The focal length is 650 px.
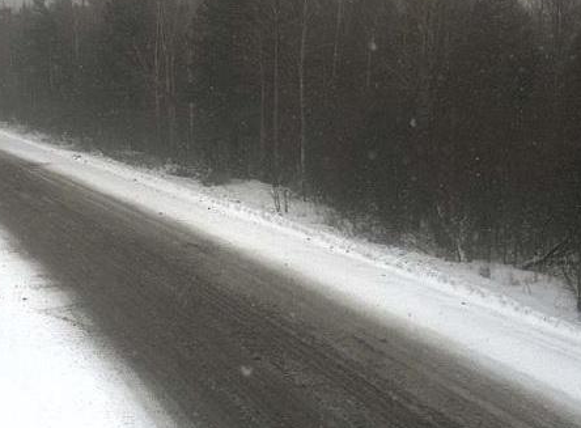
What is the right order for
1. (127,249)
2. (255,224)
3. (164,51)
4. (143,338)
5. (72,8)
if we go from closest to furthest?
(143,338), (127,249), (255,224), (164,51), (72,8)

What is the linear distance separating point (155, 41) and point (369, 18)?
9.58 metres

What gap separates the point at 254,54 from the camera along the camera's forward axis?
25.0 metres

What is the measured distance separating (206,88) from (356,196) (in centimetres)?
1070

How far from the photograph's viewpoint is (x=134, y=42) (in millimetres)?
30508

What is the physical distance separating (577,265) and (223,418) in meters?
9.93

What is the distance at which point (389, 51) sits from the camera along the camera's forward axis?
2449 centimetres

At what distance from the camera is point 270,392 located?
575 cm

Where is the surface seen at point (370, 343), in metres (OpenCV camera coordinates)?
(0.84, 1.38, 7.00)

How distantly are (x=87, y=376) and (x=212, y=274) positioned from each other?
350 centimetres

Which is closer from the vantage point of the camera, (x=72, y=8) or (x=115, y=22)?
(x=115, y=22)

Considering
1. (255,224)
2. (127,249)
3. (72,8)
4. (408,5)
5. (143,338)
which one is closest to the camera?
(143,338)

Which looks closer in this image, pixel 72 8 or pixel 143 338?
pixel 143 338

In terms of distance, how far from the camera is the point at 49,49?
40.1m

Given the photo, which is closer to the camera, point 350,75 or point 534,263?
point 534,263

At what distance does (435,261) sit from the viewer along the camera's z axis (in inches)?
551

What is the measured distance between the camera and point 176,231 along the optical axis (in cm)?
1195

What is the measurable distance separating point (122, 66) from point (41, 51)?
12.7 meters

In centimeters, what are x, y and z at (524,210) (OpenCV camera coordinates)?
(558, -6, 1665)

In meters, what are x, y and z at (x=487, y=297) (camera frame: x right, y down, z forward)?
(2.65, 1.15, 9.25)

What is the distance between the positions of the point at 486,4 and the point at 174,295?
18.7 m

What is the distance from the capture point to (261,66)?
24.8 meters

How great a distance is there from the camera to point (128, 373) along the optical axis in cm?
605
